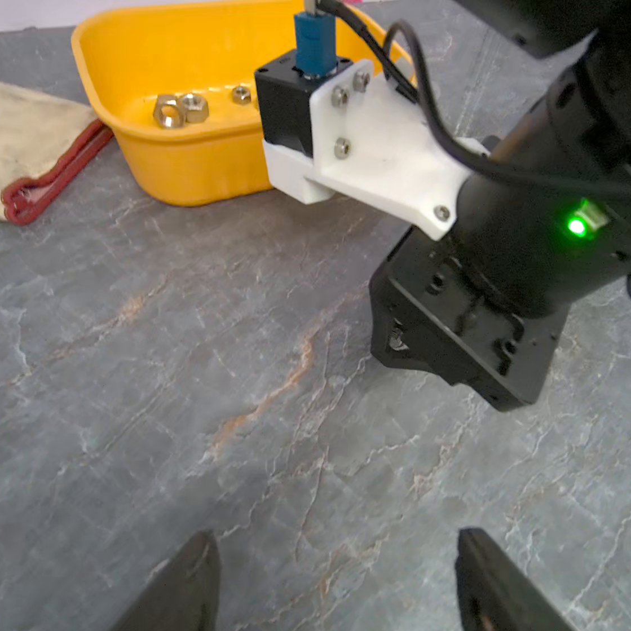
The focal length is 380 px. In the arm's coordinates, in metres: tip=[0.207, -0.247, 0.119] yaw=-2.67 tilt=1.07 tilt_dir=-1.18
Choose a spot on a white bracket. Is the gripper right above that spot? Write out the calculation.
White bracket: at (398, 172)
Spot straight below the gripper: (305, 577)
Offset right in the image ≈ 0.024 m
Offset up in the image ≈ 0.122 m
Image right, in the arm's axes = (cos(yaw), sin(yaw)) = (cos(-2.67), sin(-2.67)) = (-0.891, -0.454)
Image up, in the arm's axes = (-sin(yaw), cos(yaw)) = (0.454, -0.891)
Move = offset right × image right + offset up × image up = 0.024 × (-0.891, -0.454) + 0.122 × (0.454, -0.891) = (0.034, -0.120) m
Target = tip + move = (0.207, -0.247) + (0.034, -0.120) = (0.241, -0.367) m
Length of the move = √(0.034² + (-0.120)²) = 0.125 m
Lined up (within 0.02 m)? 0.125 ≥ 0.02, so no
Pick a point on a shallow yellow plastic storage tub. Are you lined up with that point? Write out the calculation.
Shallow yellow plastic storage tub: at (146, 52)
Spot straight below the gripper: (305, 577)
Offset right in the image ≈ -0.150 m
Offset up in the image ≈ 0.353 m
Image right, in the arm's axes = (cos(yaw), sin(yaw)) = (cos(-2.67), sin(-2.67)) = (-0.891, -0.454)
Image up, in the arm's axes = (-sin(yaw), cos(yaw)) = (0.454, -0.891)
Move = offset right × image right + offset up × image up = -0.150 × (-0.891, -0.454) + 0.353 × (0.454, -0.891) = (0.294, -0.246) m
Target = tip + move = (0.207, -0.247) + (0.294, -0.246) = (0.501, -0.493) m
Length of the move = √(0.294² + (-0.246)²) = 0.383 m
Lined up (within 0.02 m)? 0.383 ≥ 0.02, so no
